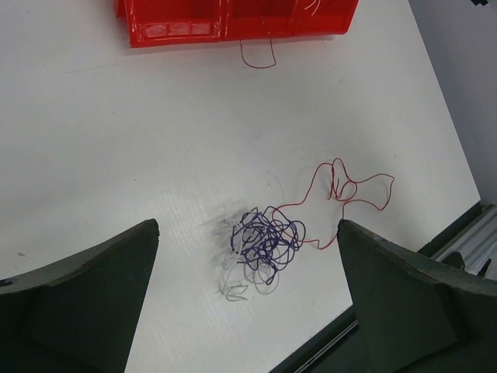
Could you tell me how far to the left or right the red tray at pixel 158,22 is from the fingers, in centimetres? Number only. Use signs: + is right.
-10.7

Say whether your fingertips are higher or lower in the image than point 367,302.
higher

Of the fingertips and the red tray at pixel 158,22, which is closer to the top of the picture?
the red tray at pixel 158,22

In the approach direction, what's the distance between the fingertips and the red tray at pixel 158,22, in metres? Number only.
0.296

